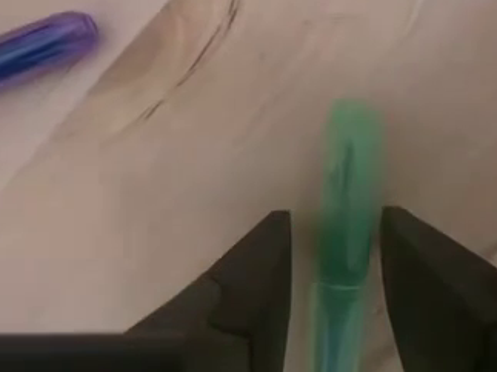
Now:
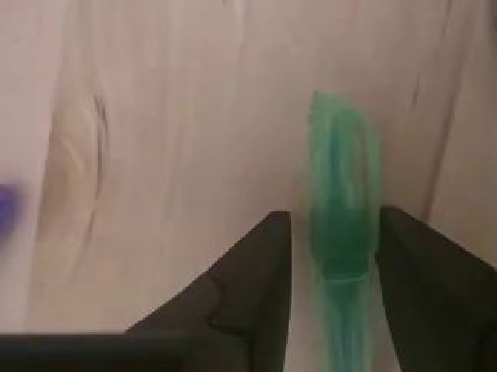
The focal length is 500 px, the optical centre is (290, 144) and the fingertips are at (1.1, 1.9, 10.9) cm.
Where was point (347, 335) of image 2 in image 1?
[336, 344]
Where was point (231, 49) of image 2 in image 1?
[390, 35]
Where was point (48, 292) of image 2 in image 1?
[70, 146]
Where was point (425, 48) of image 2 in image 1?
out of view
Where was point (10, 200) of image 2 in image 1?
[92, 39]
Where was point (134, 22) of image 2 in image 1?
out of view
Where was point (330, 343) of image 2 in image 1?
[317, 350]
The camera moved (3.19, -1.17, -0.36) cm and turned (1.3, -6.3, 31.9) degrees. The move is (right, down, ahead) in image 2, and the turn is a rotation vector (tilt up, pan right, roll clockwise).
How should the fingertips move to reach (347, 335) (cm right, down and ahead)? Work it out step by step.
Same point in image 1: (336, 344)
Lens distortion: small
Corrected for the turn = (336, 344) rotated by (-1.3, 6.3, -31.9) degrees = (497, 291)
Parallax in x = 497 − 347 = 150 px
Pixels from centre = 497 − 290 = 207 px
Depth = (focal length × move right − pixels from centre × move ahead) / parallax = (500 × 3.19 − 207 × (-0.36)) / 150 = (1595 − (-74.52)) / 150 = 1669.52 / 150 = 11.1 cm
Right of the camera = (x − centre x) × depth / focal length = (347 − 290) × 11.1 / 500 = 1.3 cm
Down from the camera = (y − centre y) × depth / focal length = (335 − 144) × 11.1 / 500 = 4.2 cm
From the fingertips = (right, down, depth) − fingertips = (1.3, 4.2, 11.1) − (1.1, 1.9, 10.9) = (0.2, 2.3, 0.2) cm
Between the fingers? no
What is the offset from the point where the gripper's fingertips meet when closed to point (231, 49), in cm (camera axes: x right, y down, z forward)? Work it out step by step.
Same point in image 1: (390, 35)
Lens distortion: small
Corrected for the turn = (390, 35) rotated by (-1.3, 6.3, -31.9) degrees = (373, -8)
Parallax in x = 373 − 231 = 142 px
Pixels from centre = 373 − 290 = 83 px
Depth = (focal length × move right − pixels from centre × move ahead) / parallax = (500 × 3.19 − 83 × (-0.36)) / 142 = (1595 − (-29.88)) / 142 = 1624.88 / 142 = 11.4 cm
Right of the camera = (x − centre x) × depth / focal length = (231 − 290) × 11.4 / 500 = -1.3 cm
Down from the camera = (y − centre y) × depth / focal length = (49 − 144) × 11.4 / 500 = -2.2 cm
From the fingertips = (right, down, depth) − fingertips = (-1.3, -2.2, 11.4) − (1.1, 1.9, 10.9) = (-2.4, -4.1, 0.5) cm
Between the fingers? no
